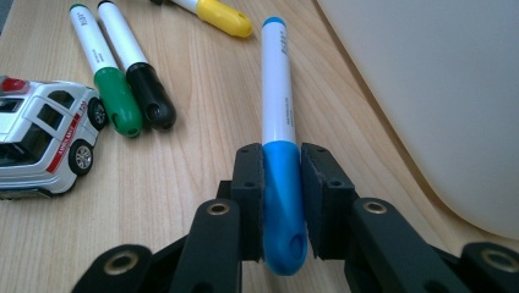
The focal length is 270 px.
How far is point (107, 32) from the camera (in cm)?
19.3
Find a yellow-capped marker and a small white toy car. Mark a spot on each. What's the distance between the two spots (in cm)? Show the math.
Yellow-capped marker: at (217, 14), depth ~ 18.7 cm
Small white toy car: at (53, 114), depth ~ 11.6 cm
Offset across the image ~ 10.0 cm
Depth offset = 18.7 - 11.6 = 7.1 cm
Distance = sqrt(offset across the image**2 + depth offset**2) = sqrt(10.0**2 + 7.1**2) = 12.3 cm
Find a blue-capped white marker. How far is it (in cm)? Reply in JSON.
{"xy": [283, 216], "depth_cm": 8.3}
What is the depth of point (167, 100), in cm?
14.2
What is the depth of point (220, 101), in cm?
15.9
